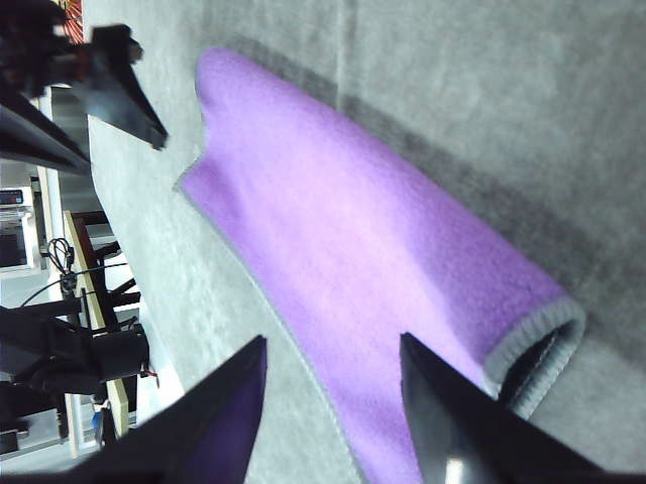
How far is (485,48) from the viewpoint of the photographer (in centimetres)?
13.8

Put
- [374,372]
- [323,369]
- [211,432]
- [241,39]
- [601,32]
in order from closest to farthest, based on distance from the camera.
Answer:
[211,432] → [601,32] → [374,372] → [323,369] → [241,39]

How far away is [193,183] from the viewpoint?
0.302 meters

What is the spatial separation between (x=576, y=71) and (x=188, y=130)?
0.316 meters

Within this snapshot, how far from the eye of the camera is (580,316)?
0.383 feet

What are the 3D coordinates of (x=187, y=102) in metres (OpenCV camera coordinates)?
(-0.115, -0.110, 0.365)

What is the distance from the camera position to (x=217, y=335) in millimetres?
374

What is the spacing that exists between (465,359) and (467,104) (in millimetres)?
79

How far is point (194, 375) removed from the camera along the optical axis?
0.444m

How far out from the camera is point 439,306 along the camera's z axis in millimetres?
141

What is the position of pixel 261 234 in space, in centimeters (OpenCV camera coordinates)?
(-4.0, -0.4, 26.2)

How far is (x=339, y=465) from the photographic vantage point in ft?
0.784

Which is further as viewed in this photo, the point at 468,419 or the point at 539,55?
the point at 539,55

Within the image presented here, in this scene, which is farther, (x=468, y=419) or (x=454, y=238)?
(x=454, y=238)

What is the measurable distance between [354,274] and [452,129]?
7.4 centimetres

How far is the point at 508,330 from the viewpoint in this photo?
4.68 inches

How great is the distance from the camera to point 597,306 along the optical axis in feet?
0.395

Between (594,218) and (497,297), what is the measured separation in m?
0.032

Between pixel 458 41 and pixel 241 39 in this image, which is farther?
pixel 241 39

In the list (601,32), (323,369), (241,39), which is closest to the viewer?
(601,32)

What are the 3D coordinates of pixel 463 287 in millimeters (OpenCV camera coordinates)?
(38, 14, 132)

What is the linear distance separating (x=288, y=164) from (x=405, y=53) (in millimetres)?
81

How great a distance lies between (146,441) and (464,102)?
0.128 m
